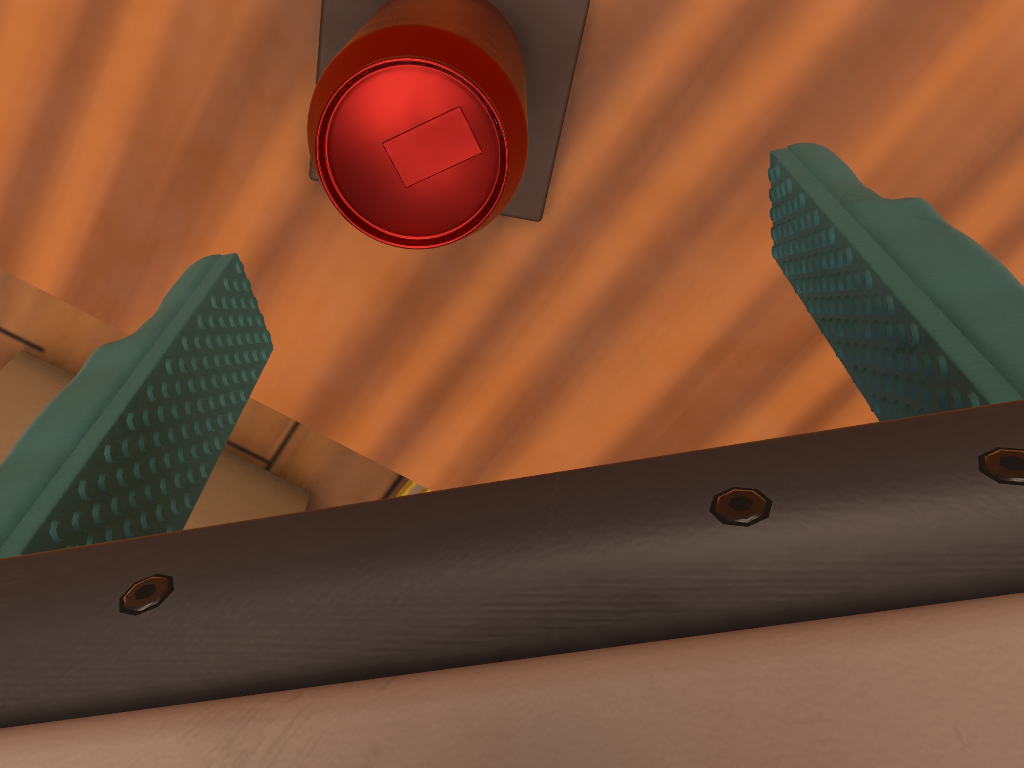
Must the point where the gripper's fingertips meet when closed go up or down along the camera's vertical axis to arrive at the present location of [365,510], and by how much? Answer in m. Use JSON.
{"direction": "down", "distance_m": 0.039}

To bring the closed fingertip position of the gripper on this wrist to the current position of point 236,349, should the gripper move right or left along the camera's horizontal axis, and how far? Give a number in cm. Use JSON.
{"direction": "left", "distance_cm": 5.4}

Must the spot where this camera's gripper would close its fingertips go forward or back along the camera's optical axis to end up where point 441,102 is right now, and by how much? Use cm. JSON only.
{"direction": "forward", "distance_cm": 4.8}

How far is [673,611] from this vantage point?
0.061m

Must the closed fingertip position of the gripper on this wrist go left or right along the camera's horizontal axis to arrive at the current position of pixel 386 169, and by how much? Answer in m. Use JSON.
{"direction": "left", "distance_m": 0.034}

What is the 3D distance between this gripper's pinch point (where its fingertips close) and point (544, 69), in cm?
18.3

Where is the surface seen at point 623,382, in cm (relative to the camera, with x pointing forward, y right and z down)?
(42.2, 5.4, -0.1)

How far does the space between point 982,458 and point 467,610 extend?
4.2cm

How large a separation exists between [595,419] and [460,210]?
20.6 cm

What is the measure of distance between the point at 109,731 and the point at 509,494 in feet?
0.115

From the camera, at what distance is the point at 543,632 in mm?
62

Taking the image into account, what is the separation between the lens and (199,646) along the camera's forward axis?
67 millimetres

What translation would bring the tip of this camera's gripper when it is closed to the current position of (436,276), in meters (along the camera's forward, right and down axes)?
(0.210, -0.033, -0.022)

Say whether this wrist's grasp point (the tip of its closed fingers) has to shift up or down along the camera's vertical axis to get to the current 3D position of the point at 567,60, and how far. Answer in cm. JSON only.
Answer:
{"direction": "up", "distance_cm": 9.9}

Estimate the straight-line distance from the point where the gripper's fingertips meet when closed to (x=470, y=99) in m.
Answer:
0.068

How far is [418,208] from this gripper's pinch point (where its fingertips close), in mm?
71

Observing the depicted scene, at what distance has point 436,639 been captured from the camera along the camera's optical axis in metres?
0.063

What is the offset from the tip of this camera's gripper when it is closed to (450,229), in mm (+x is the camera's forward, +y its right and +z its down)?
(67, -16, -17)

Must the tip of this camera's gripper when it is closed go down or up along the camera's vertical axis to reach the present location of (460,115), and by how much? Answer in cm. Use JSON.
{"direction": "up", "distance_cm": 4.5}

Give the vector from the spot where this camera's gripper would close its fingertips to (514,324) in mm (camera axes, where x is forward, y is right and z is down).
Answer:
(222, 2, -1)
